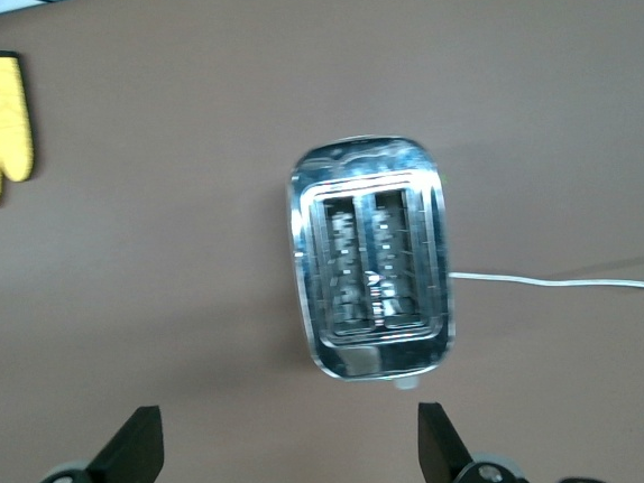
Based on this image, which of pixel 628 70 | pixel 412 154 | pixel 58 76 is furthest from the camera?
pixel 58 76

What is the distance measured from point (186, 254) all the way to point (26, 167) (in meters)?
0.26

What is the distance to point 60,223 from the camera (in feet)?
2.08

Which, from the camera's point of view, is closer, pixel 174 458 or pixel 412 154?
pixel 412 154

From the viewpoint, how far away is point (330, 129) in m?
0.61

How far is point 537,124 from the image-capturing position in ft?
1.96

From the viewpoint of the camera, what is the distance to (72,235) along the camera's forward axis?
2.085ft

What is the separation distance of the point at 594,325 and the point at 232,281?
0.52 metres

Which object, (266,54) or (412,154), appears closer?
(412,154)

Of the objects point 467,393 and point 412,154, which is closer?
point 412,154

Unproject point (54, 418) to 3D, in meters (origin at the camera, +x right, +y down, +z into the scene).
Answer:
(-0.410, 0.272, 0.649)

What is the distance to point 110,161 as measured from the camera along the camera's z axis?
2.063ft

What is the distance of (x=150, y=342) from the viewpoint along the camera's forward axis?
638 mm

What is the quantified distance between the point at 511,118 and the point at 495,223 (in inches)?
5.72

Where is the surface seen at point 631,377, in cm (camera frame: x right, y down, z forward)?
(43.7, 19.2, 60.6)

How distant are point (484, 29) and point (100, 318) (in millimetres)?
684

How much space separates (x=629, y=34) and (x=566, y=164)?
187 millimetres

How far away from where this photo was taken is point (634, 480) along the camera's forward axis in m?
0.61

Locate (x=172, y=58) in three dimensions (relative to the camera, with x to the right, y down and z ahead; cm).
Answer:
(-21.2, -25.9, 61.8)

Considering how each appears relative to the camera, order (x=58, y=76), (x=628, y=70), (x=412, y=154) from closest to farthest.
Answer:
1. (x=412, y=154)
2. (x=628, y=70)
3. (x=58, y=76)

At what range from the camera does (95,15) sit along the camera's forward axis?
0.62 metres

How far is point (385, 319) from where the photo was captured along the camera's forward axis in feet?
1.45

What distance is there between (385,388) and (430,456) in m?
0.51
